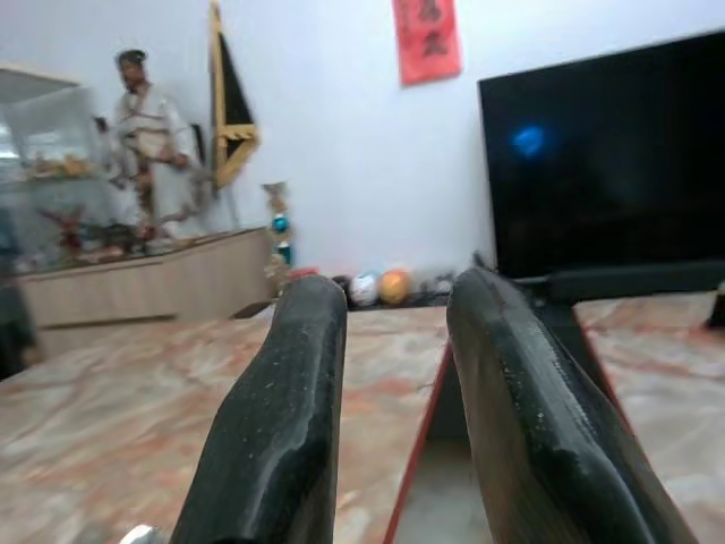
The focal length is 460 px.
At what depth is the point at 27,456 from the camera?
596mm

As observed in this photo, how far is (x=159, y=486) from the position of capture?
0.48 metres

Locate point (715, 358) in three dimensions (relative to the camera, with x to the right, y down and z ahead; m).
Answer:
(0.433, 0.112, 0.552)

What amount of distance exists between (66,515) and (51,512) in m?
0.02

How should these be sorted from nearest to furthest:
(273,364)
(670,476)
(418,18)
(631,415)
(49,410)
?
(273,364) < (670,476) < (631,415) < (49,410) < (418,18)

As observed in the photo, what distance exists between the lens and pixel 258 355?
0.07 m

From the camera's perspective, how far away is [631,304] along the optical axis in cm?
79.6

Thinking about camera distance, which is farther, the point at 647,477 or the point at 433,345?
the point at 433,345

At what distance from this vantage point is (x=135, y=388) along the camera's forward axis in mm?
774

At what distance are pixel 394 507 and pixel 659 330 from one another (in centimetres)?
50.3

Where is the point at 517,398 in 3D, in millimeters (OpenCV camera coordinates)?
(22, 18, 64)

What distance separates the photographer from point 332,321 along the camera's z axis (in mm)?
79

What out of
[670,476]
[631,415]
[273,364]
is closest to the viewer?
[273,364]

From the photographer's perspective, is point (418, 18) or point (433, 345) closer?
point (433, 345)

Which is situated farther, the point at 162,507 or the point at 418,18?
the point at 418,18

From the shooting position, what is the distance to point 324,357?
0.07m

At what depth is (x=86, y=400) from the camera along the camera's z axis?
75.9 cm

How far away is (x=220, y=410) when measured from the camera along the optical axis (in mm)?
65

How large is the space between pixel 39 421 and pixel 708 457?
2.830 ft

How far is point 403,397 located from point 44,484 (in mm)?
432

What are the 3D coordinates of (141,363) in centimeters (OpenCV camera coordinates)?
(-44.0, 19.0, 90.5)

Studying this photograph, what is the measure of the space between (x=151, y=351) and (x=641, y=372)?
896 mm

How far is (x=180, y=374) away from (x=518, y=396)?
0.83 meters
